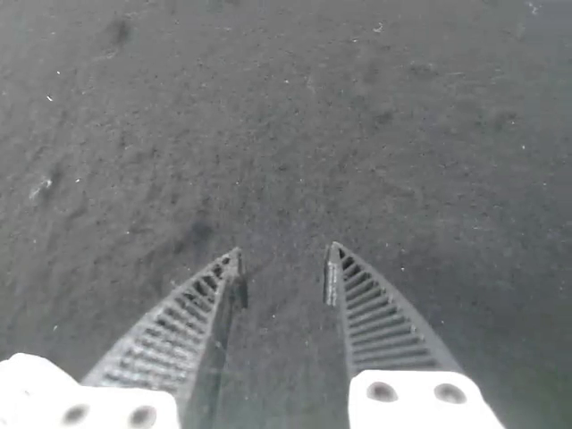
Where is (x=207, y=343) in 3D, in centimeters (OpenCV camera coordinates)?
(-1.7, 3.1, 9.3)

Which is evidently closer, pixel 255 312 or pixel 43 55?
pixel 255 312

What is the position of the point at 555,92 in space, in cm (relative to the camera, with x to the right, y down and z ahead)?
(13.6, -5.8, 20.1)

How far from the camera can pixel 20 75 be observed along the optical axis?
0.840 feet

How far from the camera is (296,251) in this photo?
0.602 ft

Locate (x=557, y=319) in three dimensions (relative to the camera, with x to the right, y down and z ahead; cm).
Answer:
(10.7, 4.3, 15.8)

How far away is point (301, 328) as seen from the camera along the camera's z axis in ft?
0.554

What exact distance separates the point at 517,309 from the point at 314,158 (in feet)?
0.359

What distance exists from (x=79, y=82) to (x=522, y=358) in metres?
0.267

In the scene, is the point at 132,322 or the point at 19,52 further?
the point at 19,52

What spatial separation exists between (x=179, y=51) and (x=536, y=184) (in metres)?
0.206

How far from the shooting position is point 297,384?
0.160 m

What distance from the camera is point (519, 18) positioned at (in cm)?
22.4

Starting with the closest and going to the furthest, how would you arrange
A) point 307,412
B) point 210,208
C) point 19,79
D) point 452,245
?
point 307,412 < point 452,245 < point 210,208 < point 19,79

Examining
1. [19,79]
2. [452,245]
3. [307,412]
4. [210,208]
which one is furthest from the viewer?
[19,79]

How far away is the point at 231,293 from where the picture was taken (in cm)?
11.7

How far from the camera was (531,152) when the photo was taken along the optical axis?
19.0 centimetres

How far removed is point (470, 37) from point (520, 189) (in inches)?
3.73

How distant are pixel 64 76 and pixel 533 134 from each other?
26.3 centimetres

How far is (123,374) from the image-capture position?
83mm

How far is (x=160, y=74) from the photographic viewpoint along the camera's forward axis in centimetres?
24.1

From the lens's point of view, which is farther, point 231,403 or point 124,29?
point 124,29

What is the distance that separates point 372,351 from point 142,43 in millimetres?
237
